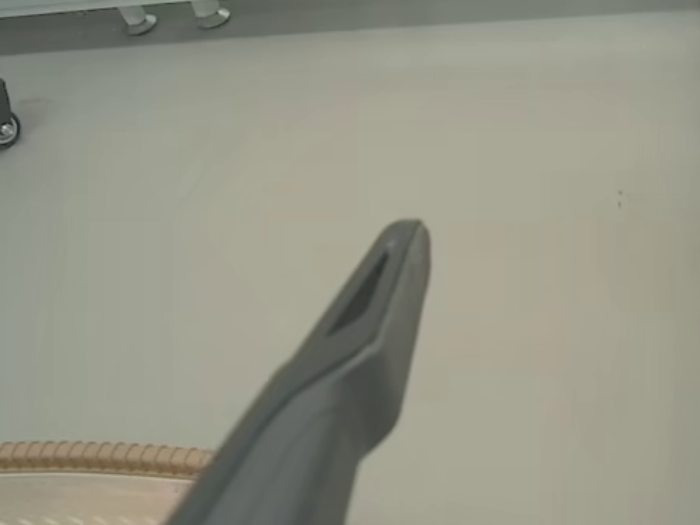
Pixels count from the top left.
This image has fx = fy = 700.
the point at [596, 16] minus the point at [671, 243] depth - 7.3 inches.
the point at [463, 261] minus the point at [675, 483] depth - 5.6 inches.
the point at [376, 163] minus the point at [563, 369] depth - 6.8 inches.
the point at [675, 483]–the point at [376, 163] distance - 14.0 inches.
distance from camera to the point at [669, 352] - 16.5 inches.
